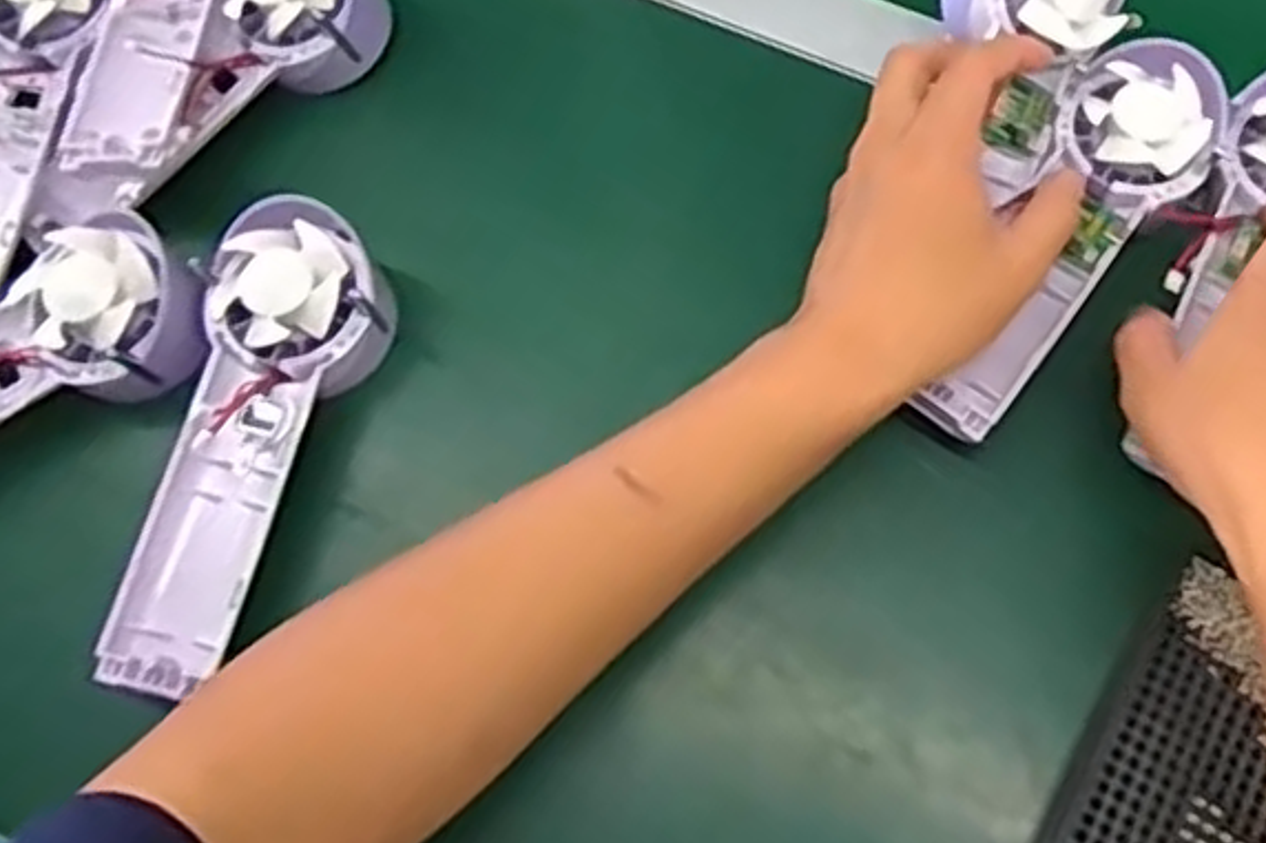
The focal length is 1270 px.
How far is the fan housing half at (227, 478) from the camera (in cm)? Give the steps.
Endpoints: (323, 203), (175, 700)
Physical span: about 18.9 cm
Span in the image = sqrt((323 - 175)^2 + (700 - 203)^2) = 519 px
Depth = focal length * physical span / span in the image = 1270 * 18.9 / 519 = 46.2 cm
